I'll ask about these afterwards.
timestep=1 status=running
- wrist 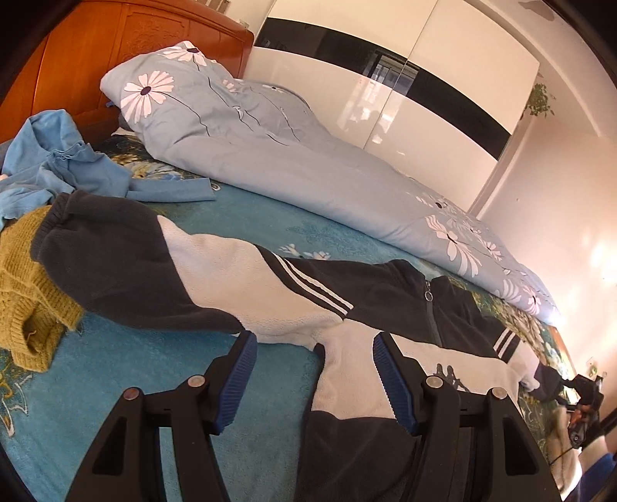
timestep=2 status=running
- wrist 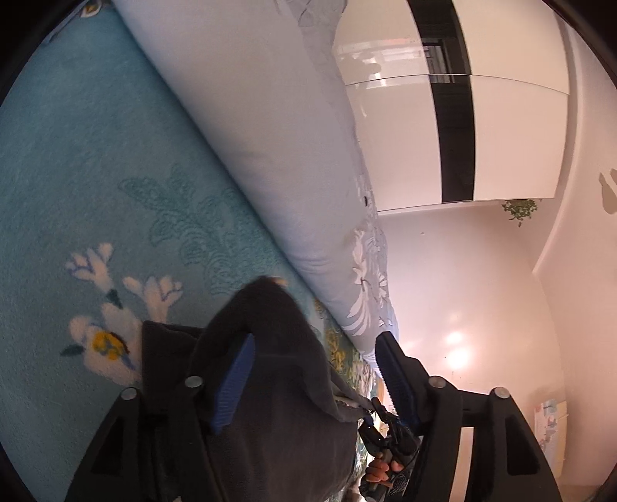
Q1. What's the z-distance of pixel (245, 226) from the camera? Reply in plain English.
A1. The depth of pixel (245, 226) is 22.5 cm.

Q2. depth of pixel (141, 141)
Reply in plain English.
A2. Seen from the camera, pixel (141, 141) lies at a depth of 11.2 cm.

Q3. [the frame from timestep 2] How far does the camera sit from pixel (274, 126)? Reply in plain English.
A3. Pixel (274, 126) appears at a camera distance of 18.6 cm.

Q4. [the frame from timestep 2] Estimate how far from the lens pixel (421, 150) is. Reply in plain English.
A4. In camera coordinates, pixel (421, 150) has a depth of 133.3 cm.

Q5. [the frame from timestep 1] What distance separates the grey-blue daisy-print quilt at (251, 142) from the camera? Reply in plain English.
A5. The camera sees the grey-blue daisy-print quilt at (251, 142) at a depth of 57.6 cm.

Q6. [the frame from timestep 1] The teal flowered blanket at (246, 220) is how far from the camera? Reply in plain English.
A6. The distance between the lens and the teal flowered blanket at (246, 220) is 40.8 cm.

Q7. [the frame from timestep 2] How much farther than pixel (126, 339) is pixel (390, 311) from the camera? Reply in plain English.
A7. Depth-wise, pixel (390, 311) exceeds pixel (126, 339) by 90.1 cm.

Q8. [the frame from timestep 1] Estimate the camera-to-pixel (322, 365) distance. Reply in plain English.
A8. In camera coordinates, pixel (322, 365) has a depth of 25.2 cm.

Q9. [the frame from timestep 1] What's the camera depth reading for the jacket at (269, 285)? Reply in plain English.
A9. The camera sees the jacket at (269, 285) at a depth of 29.4 cm.

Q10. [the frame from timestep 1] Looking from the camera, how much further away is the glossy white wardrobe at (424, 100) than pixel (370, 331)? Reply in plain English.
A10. Along the optical axis, the glossy white wardrobe at (424, 100) is offset behind pixel (370, 331) by 94.3 cm.

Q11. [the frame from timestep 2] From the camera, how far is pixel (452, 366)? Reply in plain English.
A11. Looking through the camera, pixel (452, 366) is about 188.0 cm away.

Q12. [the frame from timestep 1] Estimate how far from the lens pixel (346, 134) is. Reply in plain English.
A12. Measured from the camera, pixel (346, 134) is 149.4 cm away.

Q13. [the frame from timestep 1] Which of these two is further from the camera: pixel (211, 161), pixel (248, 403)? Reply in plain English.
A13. Out of pixel (211, 161) and pixel (248, 403), the one further from the camera is pixel (211, 161).

